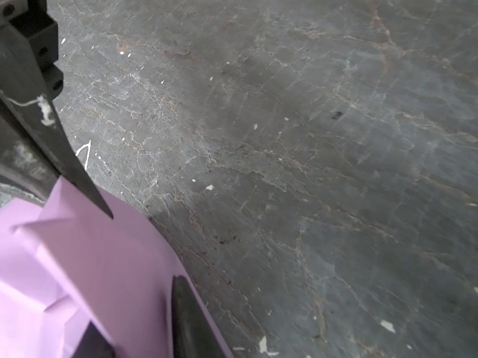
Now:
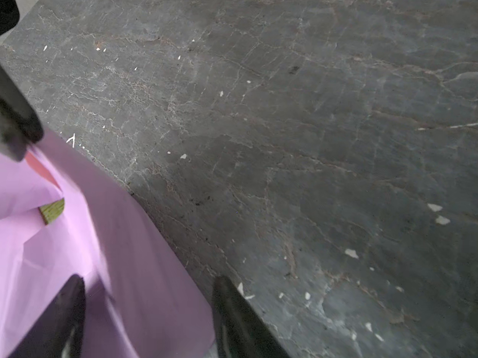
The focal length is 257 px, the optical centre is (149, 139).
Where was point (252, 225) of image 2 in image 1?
[281, 276]
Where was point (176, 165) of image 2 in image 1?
[201, 196]
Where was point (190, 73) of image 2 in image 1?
[222, 97]
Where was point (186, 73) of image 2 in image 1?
[218, 96]
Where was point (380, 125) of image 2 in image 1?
[428, 193]
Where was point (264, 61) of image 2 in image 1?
[304, 99]
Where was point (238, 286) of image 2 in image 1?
[261, 340]
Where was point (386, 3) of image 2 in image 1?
[443, 61]
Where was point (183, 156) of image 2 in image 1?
[210, 187]
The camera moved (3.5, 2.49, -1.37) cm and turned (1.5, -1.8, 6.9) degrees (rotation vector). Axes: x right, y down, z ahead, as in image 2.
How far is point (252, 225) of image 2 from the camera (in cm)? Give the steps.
Match in image 1: (281, 276)
Lens distortion: small, but non-square pixels can throw off triangulation
Depth by eye ≈ 19.8 cm
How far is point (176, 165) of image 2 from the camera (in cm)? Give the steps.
Match in image 1: (201, 196)
Lens distortion: small
Corrected for the turn = (201, 196) rotated by (-1.5, 1.8, -6.9) degrees = (217, 196)
Shift in x = 217 − 176 = 41 px
Pixels from centre = 217 − 149 = 68 px
Depth = (focal length × move right − pixels from centre × move ahead) ÷ shift = (257 × 3.5 − 68 × (-1.37)) ÷ 41 = (899.5 − (-93.16)) ÷ 41 = 992.66 ÷ 41 = 24.2 cm
